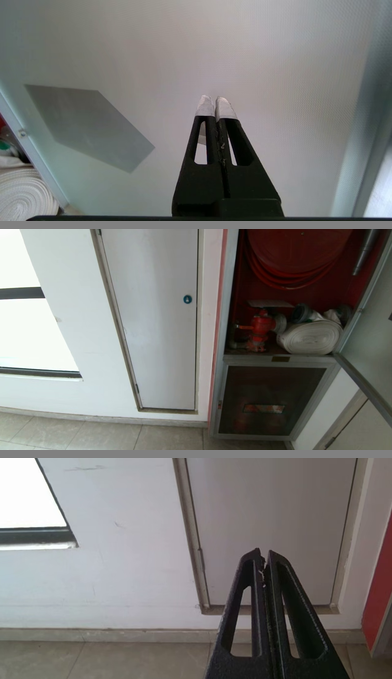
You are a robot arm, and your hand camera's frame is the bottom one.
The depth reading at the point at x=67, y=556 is 124.6cm.
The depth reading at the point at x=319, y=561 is 111.5cm.
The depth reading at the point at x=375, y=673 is 116.7cm.
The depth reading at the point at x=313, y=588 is 119.8cm.
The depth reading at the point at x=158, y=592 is 129.3cm.
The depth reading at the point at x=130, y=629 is 147.6cm.
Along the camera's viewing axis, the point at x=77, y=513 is 111.0cm out.
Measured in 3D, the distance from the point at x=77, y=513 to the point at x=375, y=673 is 123.9cm.
